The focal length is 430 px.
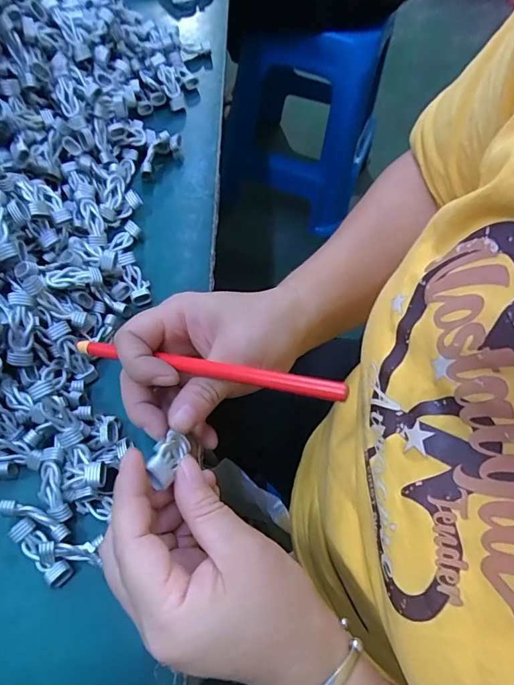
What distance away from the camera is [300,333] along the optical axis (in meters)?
0.263

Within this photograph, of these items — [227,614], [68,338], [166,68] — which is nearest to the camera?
[227,614]

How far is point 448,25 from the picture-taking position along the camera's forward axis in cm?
167.4

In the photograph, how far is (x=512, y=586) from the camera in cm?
13.2

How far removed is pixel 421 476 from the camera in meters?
0.178

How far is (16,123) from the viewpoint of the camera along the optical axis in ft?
1.124

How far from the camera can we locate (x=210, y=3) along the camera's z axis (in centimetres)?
52.1

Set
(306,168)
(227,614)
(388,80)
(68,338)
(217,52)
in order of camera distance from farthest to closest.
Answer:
(388,80) > (306,168) > (217,52) > (68,338) > (227,614)

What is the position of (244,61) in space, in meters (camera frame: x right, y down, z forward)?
(-0.032, -0.583, 1.005)

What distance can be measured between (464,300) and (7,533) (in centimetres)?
27.9

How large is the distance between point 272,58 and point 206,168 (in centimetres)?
70.2

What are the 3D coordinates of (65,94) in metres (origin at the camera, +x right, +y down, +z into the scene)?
(-0.154, -0.193, 0.366)

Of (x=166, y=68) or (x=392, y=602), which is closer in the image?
(x=392, y=602)

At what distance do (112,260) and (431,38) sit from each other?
1776 mm

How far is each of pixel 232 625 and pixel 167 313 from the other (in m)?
0.156

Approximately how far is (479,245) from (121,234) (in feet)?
0.897

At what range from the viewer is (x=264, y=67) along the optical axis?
103.1 cm

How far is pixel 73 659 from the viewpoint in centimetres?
21.8

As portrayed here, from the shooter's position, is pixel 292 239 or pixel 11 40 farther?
pixel 292 239

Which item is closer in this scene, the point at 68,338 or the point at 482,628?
the point at 482,628

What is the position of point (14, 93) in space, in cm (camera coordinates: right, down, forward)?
(-18.9, -18.9, 35.3)

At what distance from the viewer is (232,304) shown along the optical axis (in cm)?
25.1

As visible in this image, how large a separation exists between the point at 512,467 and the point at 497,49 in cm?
20.7
